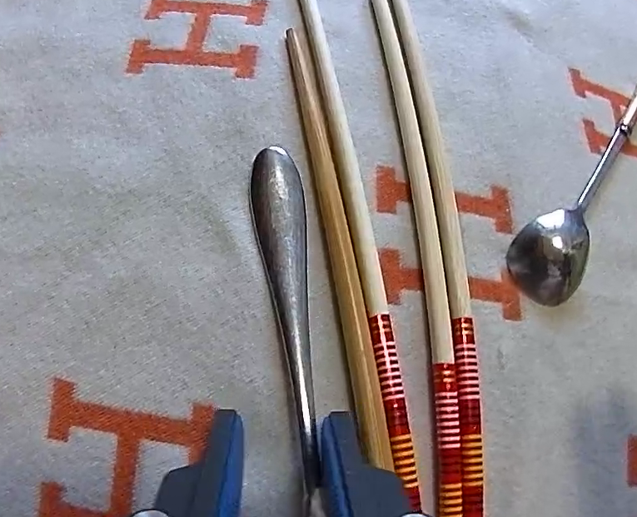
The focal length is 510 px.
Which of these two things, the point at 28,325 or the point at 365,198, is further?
the point at 365,198

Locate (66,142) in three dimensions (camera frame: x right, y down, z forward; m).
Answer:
(-0.080, -0.039, 0.149)

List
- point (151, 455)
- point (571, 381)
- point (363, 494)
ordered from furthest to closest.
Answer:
point (571, 381), point (151, 455), point (363, 494)

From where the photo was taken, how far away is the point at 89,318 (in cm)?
12.9

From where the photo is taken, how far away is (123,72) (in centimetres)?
16.2

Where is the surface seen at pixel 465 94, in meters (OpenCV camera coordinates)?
(0.054, -0.060, 0.176)

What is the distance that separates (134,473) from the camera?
4.58 inches

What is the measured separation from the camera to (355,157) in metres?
0.155

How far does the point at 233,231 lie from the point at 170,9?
3.92 inches

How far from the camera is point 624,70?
203 millimetres

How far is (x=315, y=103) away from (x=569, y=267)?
0.318 ft

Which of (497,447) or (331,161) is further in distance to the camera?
(331,161)

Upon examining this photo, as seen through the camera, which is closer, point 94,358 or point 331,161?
point 94,358

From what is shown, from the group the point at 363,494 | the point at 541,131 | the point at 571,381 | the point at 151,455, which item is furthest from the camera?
the point at 541,131

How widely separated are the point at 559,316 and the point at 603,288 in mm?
23

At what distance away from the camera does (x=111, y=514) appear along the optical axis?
11.1 centimetres

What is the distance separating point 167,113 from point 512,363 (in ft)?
0.432

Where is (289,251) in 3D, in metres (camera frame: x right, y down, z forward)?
(-0.008, -0.002, 0.141)

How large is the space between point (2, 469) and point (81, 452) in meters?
0.025

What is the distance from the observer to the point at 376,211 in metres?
0.153

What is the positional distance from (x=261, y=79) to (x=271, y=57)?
0.012 m

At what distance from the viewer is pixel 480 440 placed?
5.03 inches

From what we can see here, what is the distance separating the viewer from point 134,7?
17.4 cm
